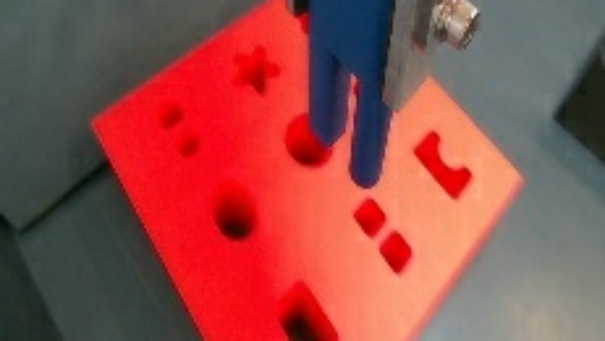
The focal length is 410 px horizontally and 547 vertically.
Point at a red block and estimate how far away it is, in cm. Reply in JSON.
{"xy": [305, 284], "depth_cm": 26.1}
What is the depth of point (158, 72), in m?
0.35
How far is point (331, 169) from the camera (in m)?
0.30
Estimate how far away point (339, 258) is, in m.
0.27
